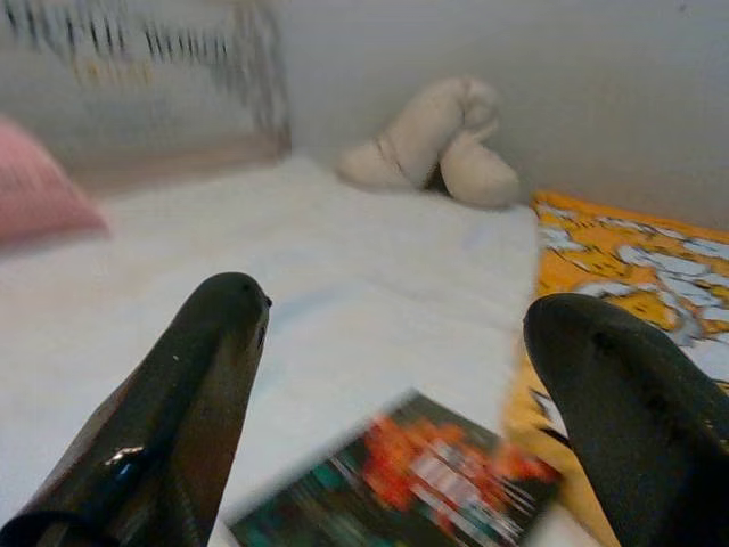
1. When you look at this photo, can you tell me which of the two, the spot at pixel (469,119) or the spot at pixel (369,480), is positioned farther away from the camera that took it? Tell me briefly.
The more distant is the spot at pixel (469,119).
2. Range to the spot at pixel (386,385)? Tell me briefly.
It's about 17 inches away.
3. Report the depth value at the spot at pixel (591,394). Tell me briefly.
I'd estimate 3 inches.
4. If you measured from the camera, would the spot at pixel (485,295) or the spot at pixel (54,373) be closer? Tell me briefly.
The spot at pixel (54,373), I think.
